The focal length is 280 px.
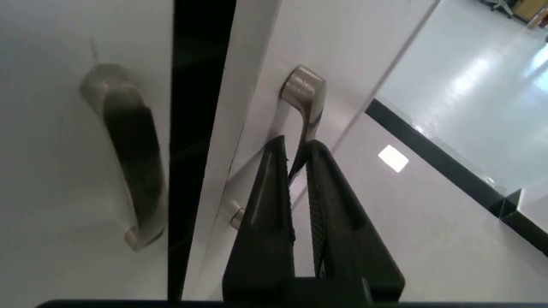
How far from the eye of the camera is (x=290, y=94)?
10.0 cm
